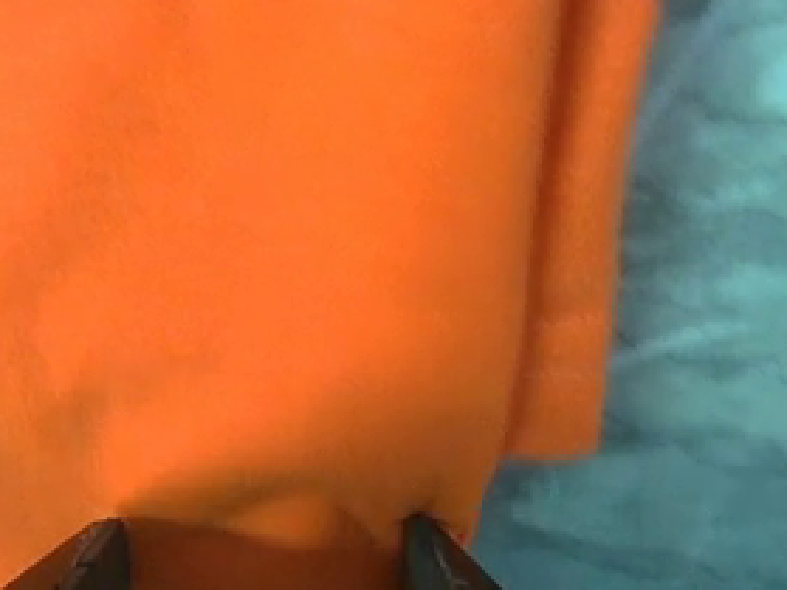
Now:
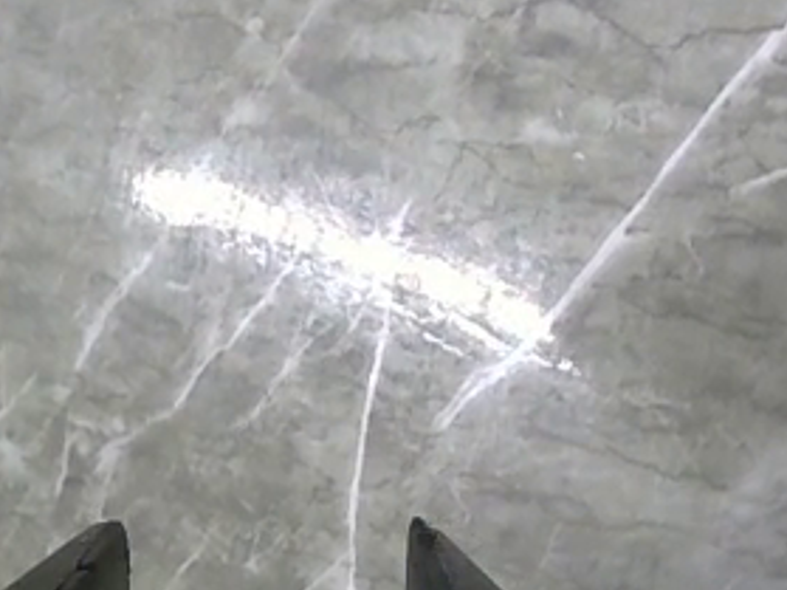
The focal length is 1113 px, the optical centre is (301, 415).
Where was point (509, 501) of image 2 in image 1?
out of view
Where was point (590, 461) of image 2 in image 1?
out of view
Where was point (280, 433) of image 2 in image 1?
out of view
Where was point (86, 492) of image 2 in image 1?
out of view
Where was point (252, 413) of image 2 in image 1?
out of view
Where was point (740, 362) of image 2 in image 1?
out of view
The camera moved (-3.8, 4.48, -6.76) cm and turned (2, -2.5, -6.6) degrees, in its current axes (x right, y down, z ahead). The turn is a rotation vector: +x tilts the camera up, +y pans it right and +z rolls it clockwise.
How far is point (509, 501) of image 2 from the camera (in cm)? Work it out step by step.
Same point in image 1: out of view, so can't triangulate
Depth ≈ 23.7 cm
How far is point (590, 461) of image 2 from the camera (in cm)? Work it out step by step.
Same point in image 1: out of view, so can't triangulate
Depth ≈ 22.6 cm
